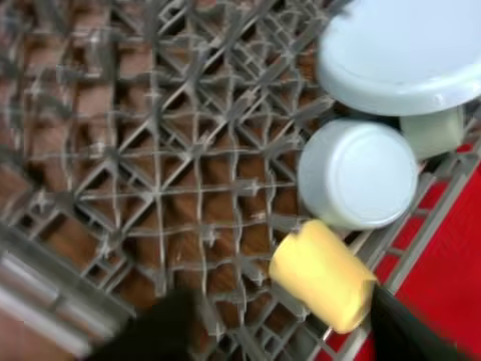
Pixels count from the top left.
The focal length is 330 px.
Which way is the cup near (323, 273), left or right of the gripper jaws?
right
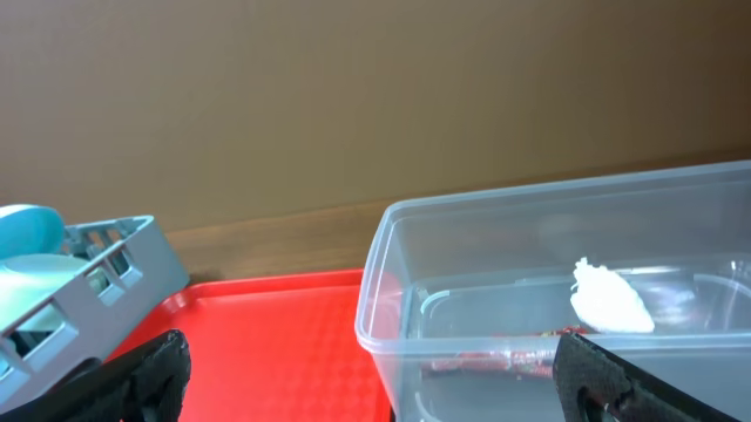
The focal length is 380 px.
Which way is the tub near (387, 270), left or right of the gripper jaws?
right
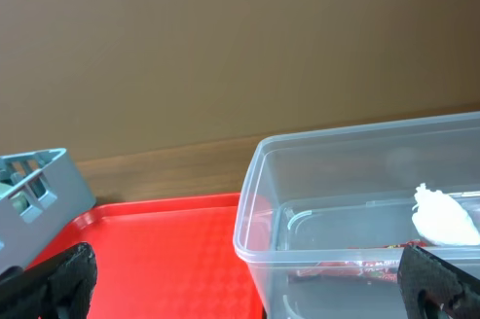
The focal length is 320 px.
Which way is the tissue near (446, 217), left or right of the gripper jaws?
right
